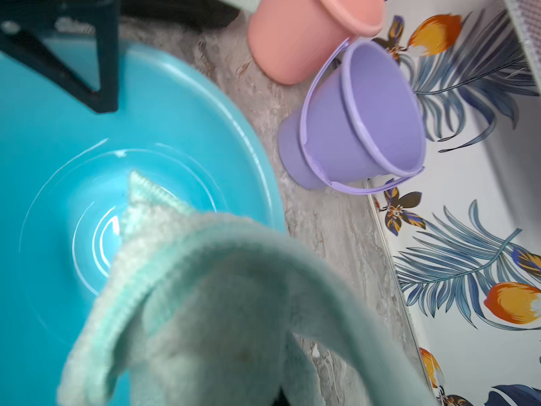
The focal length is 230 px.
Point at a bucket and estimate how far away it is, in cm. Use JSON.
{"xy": [353, 136], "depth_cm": 31.8}
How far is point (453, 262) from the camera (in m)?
0.515
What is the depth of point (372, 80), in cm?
41.1
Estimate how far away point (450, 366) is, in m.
0.555
